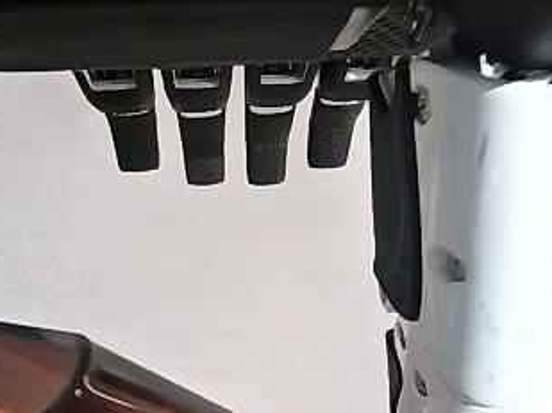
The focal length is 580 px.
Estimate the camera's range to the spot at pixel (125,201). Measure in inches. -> Somewhere near 32.7 in.
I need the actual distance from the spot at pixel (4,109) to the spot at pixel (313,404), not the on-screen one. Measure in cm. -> It's about 66.8 cm.
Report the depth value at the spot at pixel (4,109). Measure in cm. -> The spot at pixel (4,109) sits about 73.6 cm away.
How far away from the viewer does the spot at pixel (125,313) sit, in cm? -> Around 76.4 cm.
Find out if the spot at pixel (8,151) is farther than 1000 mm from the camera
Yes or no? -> No.
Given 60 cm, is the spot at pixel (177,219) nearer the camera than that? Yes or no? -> No.
